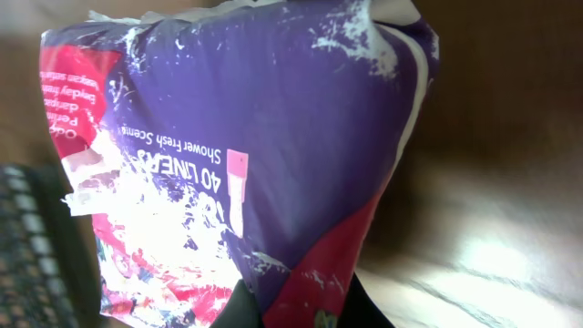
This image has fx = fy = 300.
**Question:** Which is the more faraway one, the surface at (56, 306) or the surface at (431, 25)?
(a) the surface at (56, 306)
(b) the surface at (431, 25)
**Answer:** a

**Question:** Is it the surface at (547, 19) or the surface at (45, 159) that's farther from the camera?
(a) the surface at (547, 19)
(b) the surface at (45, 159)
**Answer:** b

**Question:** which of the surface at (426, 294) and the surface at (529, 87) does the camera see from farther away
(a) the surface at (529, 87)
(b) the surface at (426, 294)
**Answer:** b

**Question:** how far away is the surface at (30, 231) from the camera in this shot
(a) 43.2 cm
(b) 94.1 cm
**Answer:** a

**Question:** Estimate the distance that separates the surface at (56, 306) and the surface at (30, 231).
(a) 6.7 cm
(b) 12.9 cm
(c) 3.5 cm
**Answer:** b

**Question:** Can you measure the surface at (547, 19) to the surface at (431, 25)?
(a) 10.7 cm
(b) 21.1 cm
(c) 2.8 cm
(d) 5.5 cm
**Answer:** c

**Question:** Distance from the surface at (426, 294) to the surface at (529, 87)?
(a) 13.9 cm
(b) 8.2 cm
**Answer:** b

